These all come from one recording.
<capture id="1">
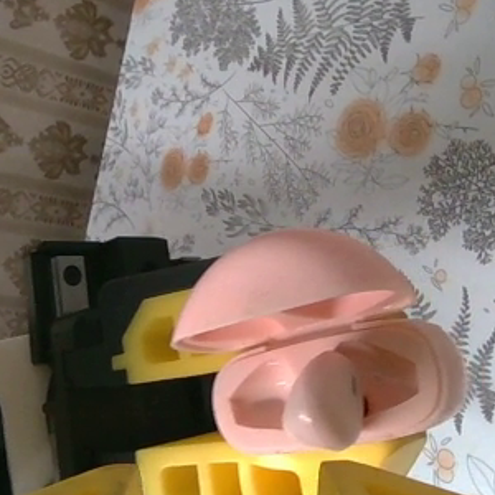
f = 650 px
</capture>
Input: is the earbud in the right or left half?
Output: right
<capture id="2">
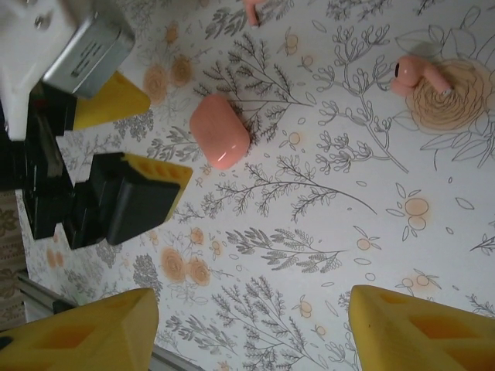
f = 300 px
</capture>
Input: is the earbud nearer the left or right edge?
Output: right
